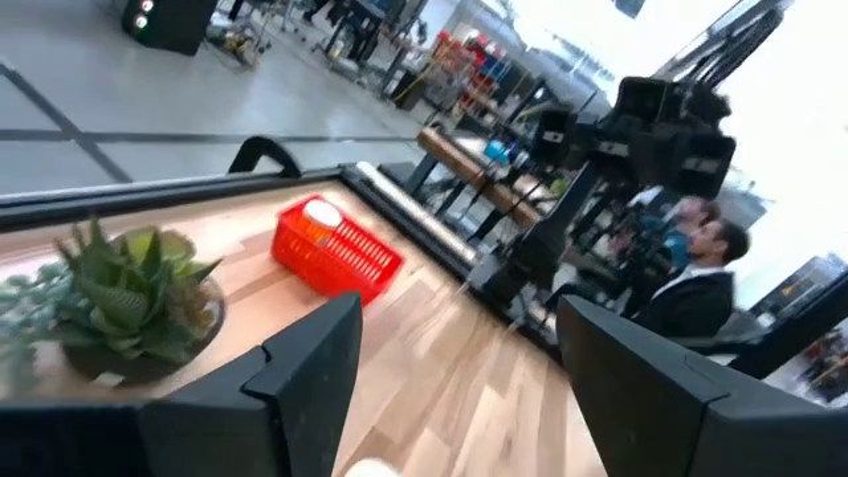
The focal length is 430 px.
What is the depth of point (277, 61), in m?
4.388
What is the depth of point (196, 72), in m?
3.137
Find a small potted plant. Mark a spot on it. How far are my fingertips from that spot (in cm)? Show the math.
Where the fingertips would meet: pixel (466, 317), depth ≈ 11.0 cm
Small potted plant: pixel (125, 302), depth ≈ 23.2 cm
Ahead = object depth - fingertip depth = 23.2 - 11.0 = 12.2 cm
Right of the fingertips ≈ -17.5 cm
Down from the fingertips ≈ 1.4 cm
Straight-line distance = √(ahead² + right² + down²) = √(12.2² + (-17.5)² + 1.4²) = 21.4 cm
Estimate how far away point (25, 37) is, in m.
2.174
